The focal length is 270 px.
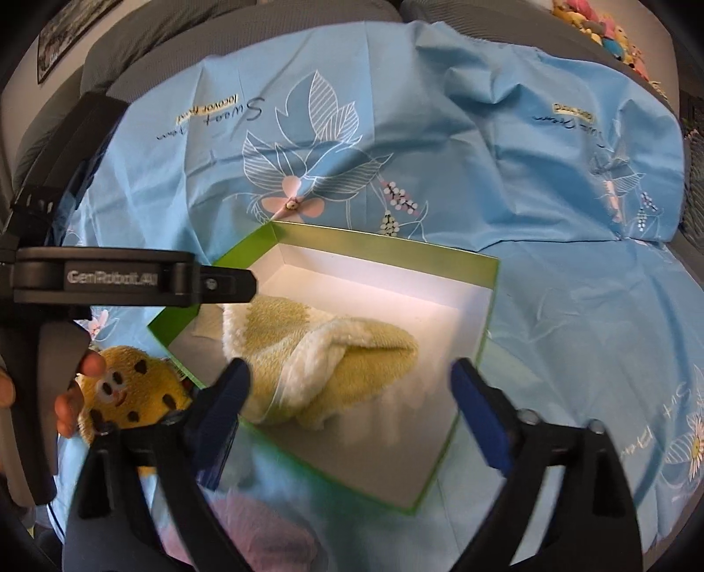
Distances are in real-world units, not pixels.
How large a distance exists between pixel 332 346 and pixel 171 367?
0.529 feet

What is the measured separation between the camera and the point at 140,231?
1.061 feet

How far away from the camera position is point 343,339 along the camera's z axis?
0.19 meters

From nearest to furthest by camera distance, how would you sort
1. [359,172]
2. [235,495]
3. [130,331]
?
1. [235,495]
2. [359,172]
3. [130,331]

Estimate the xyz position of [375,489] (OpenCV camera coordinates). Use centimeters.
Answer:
(1.5, 13.9, 14.8)

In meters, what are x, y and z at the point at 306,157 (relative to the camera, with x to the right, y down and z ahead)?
(-0.055, -0.150, 0.283)

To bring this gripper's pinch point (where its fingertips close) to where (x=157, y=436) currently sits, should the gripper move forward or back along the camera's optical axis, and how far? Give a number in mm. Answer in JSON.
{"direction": "back", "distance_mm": 72}

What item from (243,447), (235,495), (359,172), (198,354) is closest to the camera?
(235,495)

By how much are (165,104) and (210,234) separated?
233 millimetres

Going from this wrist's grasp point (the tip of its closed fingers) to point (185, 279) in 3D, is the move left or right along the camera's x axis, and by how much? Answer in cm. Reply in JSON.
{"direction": "left", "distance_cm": 6.0}

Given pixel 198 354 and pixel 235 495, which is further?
pixel 198 354

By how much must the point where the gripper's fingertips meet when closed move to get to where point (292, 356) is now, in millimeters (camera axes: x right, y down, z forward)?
(-42, 10, 47)

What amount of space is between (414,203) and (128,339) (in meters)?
0.47

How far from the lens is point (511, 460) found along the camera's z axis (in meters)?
0.06

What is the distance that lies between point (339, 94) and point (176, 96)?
0.833 ft

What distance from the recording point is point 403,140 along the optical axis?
0.27 meters

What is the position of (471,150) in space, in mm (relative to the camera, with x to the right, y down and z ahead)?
(162, -188, 309)

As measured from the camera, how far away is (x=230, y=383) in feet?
0.29

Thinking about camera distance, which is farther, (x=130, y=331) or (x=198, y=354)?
(x=130, y=331)

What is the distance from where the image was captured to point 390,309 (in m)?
0.28

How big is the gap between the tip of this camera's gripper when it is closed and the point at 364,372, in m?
0.08

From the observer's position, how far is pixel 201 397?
7.8 cm

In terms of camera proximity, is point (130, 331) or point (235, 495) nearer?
point (235, 495)

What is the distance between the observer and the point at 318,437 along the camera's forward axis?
0.608 ft

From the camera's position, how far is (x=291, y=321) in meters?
0.24

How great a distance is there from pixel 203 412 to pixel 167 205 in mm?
344

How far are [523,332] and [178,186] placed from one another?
1.478 ft
